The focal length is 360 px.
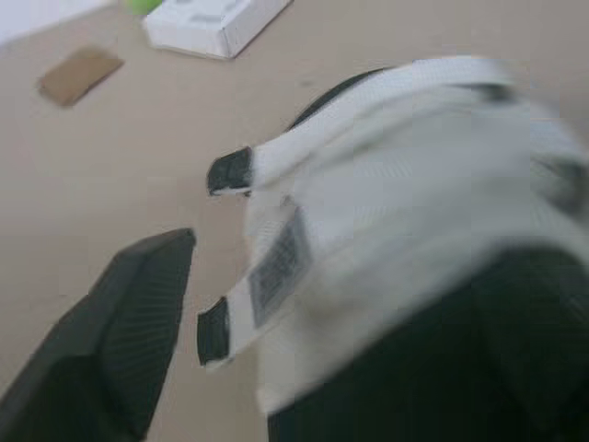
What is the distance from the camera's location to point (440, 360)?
0.08 meters

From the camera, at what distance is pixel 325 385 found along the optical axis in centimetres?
9.6

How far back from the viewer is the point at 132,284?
0.217ft

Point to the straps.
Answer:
[386,212]

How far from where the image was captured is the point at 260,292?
119mm

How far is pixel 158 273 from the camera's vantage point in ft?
0.25

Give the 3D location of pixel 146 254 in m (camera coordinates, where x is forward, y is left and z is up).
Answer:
(0.074, 0.031, -0.007)

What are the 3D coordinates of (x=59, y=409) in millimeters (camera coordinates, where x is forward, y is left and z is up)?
(54, 36, -29)

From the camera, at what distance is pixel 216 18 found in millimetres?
324

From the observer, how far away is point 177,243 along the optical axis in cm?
9.1

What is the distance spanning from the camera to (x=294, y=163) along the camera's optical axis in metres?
0.12
